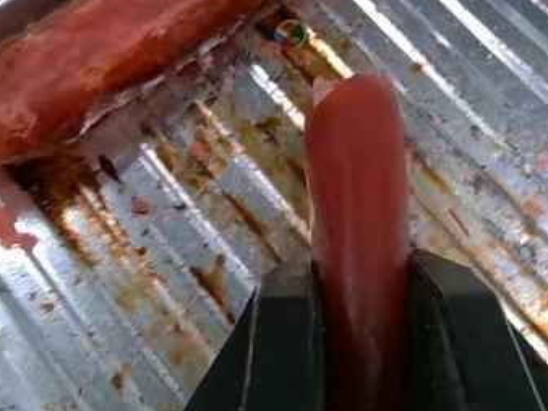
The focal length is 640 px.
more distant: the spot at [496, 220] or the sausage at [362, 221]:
the spot at [496, 220]
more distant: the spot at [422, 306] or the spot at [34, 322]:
the spot at [34, 322]
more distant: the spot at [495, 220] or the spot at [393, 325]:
the spot at [495, 220]
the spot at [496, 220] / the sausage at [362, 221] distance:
35 mm
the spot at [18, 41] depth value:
109 mm
